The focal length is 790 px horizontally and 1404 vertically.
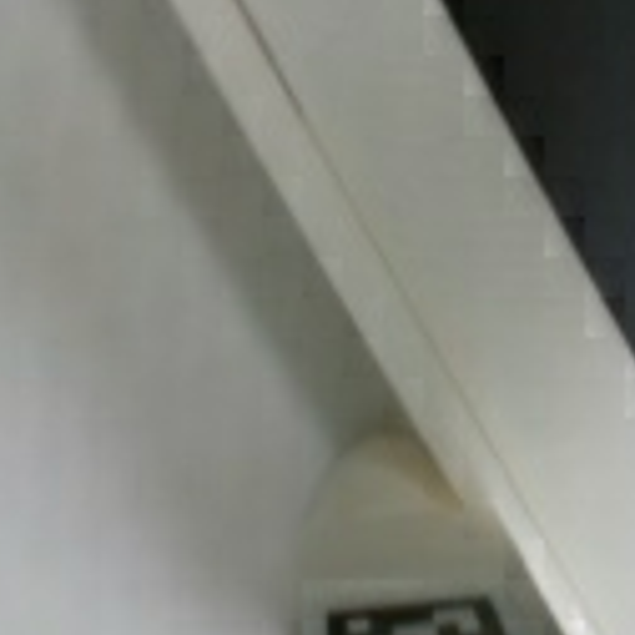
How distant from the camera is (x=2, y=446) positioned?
153 mm

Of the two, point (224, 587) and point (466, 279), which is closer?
point (466, 279)

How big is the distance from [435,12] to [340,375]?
4.6 cm

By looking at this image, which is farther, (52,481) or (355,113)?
(52,481)

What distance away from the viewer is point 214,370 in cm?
14.9

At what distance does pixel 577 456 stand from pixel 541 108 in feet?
0.136

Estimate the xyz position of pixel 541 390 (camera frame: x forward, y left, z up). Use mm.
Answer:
(119, -34, -6)

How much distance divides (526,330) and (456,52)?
0.026m

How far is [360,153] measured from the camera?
11.9 centimetres

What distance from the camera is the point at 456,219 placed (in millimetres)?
119

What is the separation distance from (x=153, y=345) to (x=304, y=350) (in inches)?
1.09

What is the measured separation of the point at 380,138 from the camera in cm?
11.9

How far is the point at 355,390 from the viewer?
0.148 m

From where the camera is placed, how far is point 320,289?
0.147 metres

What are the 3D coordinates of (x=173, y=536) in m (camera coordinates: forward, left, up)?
(0.152, 0.027, -0.023)

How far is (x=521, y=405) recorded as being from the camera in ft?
0.393

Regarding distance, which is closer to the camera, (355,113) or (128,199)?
(355,113)

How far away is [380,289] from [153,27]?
2.09 inches

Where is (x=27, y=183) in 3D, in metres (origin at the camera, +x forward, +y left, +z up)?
(0.149, 0.052, 0.013)

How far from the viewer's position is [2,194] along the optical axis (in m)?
0.150
